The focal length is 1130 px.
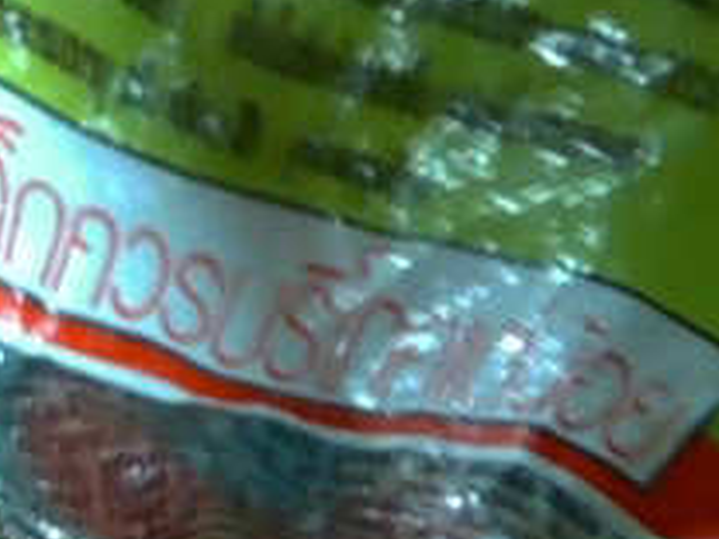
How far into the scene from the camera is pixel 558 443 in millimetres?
85

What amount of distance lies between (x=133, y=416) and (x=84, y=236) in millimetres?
14

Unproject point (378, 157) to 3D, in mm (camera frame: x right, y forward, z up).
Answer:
(1, 72, 7)

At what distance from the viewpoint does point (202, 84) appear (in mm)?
69

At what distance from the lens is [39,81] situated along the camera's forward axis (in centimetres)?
6.9

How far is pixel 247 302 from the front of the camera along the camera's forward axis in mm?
76

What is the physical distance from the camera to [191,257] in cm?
7.4

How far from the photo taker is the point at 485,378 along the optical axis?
0.081 m

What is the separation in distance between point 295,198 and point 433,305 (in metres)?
0.013

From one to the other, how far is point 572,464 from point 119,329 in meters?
0.035

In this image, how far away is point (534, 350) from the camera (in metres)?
0.081

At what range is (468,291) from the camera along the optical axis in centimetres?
7.8

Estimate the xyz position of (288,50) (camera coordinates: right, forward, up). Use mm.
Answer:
(-4, 68, 13)

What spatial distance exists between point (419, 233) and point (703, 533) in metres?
0.035

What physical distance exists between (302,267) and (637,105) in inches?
0.96

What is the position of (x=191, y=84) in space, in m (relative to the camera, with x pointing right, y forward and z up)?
(-0.010, 0.069, 0.011)

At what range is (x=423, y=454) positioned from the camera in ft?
0.274
